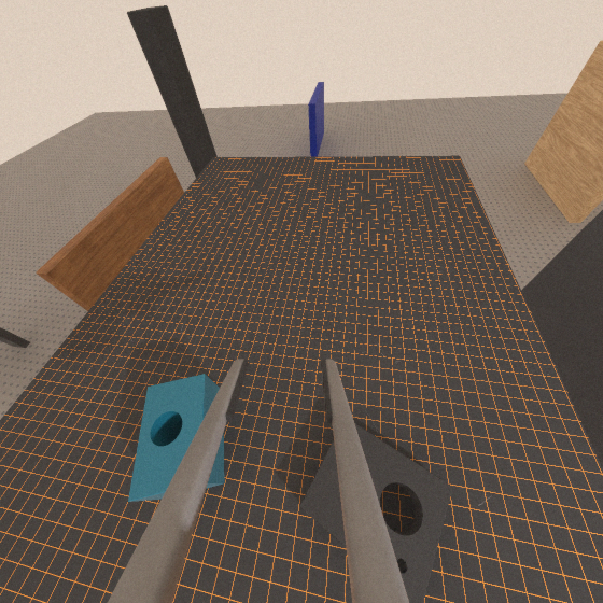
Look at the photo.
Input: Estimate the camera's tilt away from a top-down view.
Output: 37 degrees.
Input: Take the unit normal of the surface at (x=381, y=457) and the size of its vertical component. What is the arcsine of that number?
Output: 90 degrees.
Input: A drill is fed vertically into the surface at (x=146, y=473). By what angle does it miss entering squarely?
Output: 0 degrees.
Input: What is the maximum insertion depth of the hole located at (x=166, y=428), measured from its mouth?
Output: 0.04 m.
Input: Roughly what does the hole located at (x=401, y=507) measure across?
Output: 0.03 m.
